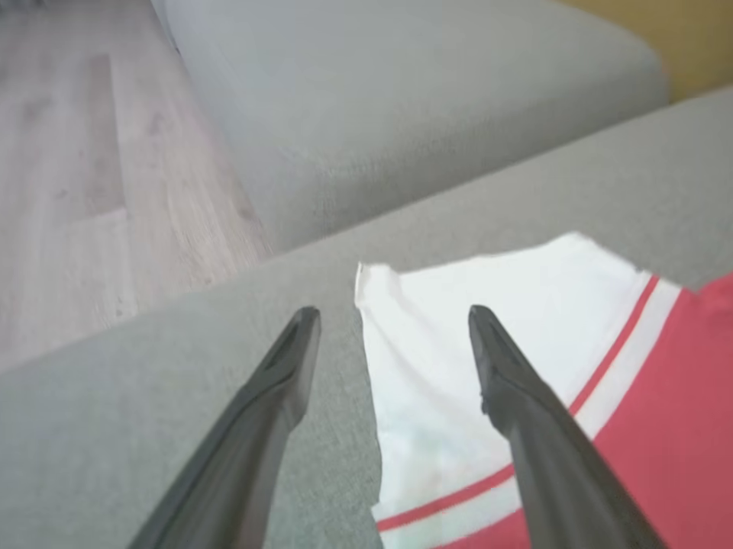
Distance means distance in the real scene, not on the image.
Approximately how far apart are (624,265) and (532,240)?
0.050 meters

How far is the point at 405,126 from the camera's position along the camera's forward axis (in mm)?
374

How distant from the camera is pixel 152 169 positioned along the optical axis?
3.250 feet

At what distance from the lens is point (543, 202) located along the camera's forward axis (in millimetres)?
242

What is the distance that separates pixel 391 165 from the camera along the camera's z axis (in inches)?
14.32

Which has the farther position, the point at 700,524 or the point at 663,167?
the point at 663,167

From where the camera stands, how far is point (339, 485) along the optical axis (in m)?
0.140

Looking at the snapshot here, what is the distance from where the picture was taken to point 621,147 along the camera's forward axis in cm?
28.1

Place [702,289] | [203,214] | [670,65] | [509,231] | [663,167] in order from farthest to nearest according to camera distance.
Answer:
1. [203,214]
2. [670,65]
3. [663,167]
4. [509,231]
5. [702,289]

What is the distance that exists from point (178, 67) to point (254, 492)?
5.617 ft

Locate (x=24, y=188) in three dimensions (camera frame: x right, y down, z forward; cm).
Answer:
(-87.9, -22.1, 99.2)

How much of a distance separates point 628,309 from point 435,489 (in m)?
0.126

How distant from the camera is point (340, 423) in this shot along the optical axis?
0.157 meters

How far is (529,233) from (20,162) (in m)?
1.406

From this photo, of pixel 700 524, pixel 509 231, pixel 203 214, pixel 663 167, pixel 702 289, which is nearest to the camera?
pixel 700 524

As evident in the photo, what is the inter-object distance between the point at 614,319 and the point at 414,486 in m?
0.121

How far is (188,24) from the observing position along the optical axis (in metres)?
0.744

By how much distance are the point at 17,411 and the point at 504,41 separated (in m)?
0.567

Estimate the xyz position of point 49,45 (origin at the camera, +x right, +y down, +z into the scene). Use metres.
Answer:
(-1.449, -1.050, 1.755)

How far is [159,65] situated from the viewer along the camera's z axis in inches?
57.37

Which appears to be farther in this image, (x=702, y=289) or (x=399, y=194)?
(x=399, y=194)

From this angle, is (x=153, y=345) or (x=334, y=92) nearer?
(x=153, y=345)

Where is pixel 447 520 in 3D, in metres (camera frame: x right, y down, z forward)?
(0.029, 0.088, 0.126)
